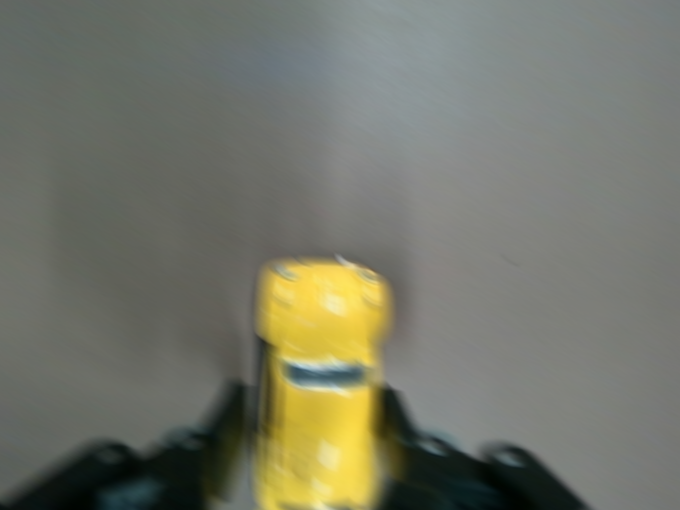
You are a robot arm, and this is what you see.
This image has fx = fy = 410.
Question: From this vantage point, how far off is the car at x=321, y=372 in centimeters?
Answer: 13.1 cm

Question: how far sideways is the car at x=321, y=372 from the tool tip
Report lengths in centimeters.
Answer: Right 0.4 cm

